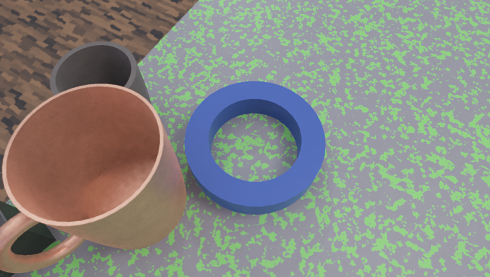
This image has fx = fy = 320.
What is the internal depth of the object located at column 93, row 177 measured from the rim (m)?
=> 0.09
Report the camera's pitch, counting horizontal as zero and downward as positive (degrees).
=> 63
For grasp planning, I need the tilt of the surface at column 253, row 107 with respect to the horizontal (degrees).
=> 90
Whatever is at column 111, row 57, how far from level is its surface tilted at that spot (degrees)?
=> 89
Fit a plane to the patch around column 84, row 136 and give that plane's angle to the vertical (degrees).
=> 1
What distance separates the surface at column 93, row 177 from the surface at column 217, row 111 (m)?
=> 0.11
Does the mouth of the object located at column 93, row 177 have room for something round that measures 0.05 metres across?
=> yes
